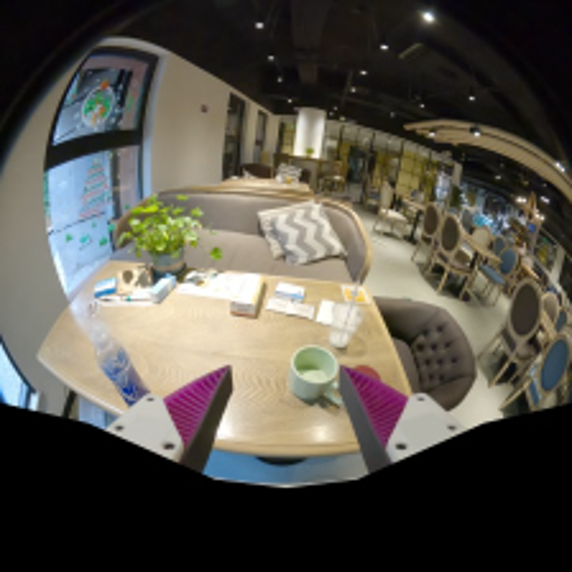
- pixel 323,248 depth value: 1.43 m
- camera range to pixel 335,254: 1.46 m
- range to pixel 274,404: 0.43 m
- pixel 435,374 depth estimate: 0.74 m
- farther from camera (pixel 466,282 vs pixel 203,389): pixel 466,282
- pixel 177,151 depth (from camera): 1.90 m
